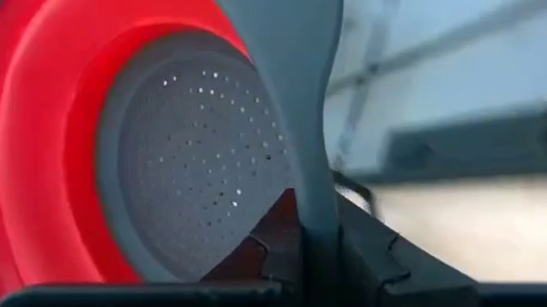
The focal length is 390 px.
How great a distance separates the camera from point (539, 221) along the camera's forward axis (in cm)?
33.9

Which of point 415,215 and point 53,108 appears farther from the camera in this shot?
point 415,215

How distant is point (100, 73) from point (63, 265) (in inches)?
3.85

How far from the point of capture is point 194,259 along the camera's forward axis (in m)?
0.175

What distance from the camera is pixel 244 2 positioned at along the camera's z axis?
0.273ft

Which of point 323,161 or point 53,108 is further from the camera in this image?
point 53,108

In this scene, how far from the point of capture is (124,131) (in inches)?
7.45

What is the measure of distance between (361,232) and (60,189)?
173 millimetres

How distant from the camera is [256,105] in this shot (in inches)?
5.77

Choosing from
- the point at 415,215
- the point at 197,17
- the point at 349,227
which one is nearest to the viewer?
the point at 349,227

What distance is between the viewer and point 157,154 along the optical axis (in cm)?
18.0

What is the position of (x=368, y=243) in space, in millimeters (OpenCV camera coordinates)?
(18, 17, 72)

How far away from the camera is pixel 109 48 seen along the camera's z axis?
0.559 feet

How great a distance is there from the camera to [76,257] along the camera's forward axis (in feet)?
0.634

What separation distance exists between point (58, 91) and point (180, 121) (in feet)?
0.215

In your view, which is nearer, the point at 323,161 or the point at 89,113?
the point at 323,161

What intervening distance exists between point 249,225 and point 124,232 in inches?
3.13

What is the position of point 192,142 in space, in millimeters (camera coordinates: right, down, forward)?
(-36, -5, 168)

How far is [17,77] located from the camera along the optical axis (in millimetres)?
174

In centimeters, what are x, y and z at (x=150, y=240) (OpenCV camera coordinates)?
(-6.0, 4.3, 18.9)

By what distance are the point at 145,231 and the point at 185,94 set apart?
73 millimetres

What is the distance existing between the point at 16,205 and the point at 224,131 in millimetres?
119

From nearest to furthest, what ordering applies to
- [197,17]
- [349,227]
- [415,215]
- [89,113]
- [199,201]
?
[349,227], [197,17], [199,201], [89,113], [415,215]
